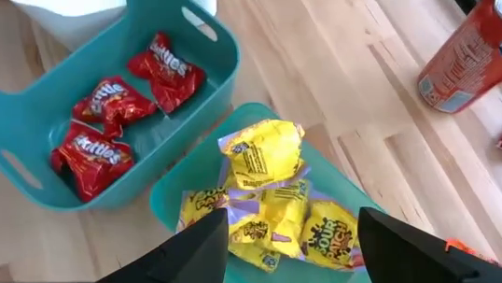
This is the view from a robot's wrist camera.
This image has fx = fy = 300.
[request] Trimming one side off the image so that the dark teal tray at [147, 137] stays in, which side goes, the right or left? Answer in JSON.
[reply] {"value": "right"}
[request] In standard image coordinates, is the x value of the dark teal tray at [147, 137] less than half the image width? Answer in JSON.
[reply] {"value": "yes"}
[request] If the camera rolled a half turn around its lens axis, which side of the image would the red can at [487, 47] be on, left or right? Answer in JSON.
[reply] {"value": "left"}
